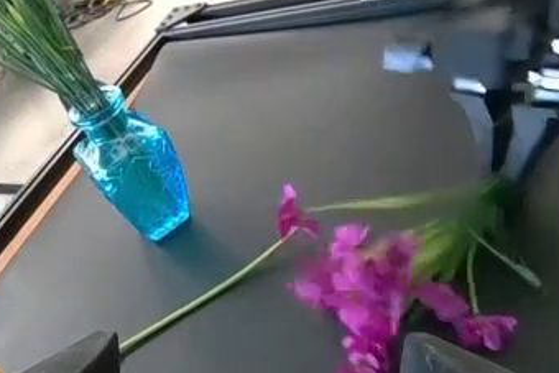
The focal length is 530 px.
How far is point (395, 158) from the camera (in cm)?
44.9
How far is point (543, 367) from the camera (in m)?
0.294
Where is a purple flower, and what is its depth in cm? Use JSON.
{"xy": [293, 221], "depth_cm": 43.7}
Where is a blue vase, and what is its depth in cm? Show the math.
Position in the image: (125, 155)
Edge pixels: (94, 110), (180, 224)
Apparent size = √((180 − 94)² + (224 − 110)²) = 143 px
Physical size ≈ 12.5 cm
Depth = focal length × physical size ÷ apparent size = 530 × 12.5 ÷ 143 = 46.3 cm
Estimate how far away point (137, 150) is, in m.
0.426
